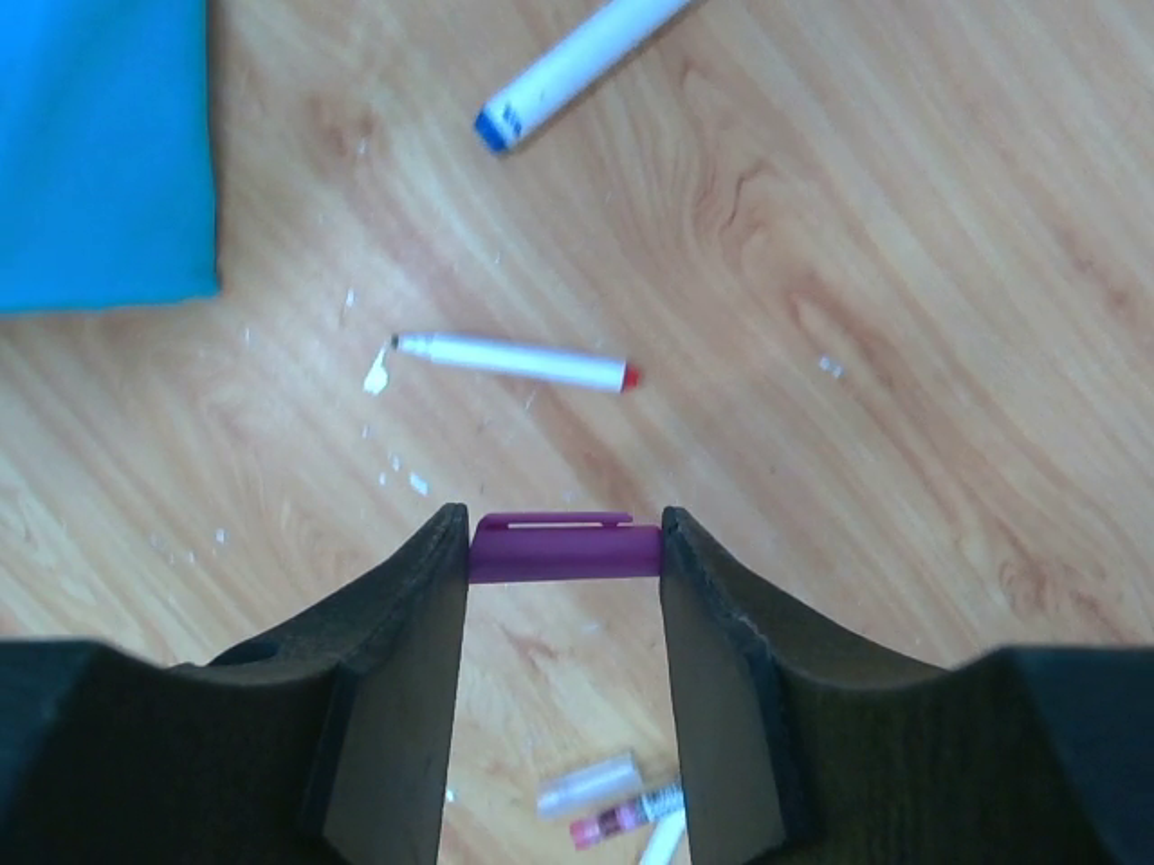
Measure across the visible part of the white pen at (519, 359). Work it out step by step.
True size ≈ 8.7 cm
Opposite edges: (392, 339), (639, 379)
Apparent size = √((639 − 392)² + (379 − 339)²) = 250 px
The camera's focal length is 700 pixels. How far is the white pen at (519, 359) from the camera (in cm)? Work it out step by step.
Distance = focal length × true size ÷ apparent size = 700 × 8.7 ÷ 250 = 24.4 cm
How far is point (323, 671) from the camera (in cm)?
6.5
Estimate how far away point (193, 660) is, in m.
0.270
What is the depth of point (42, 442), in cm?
25.8
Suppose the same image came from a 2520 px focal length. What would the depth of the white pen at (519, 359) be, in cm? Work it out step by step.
Distance = focal length × true size ÷ apparent size = 2520 × 8.7 ÷ 250 = 87.7 cm
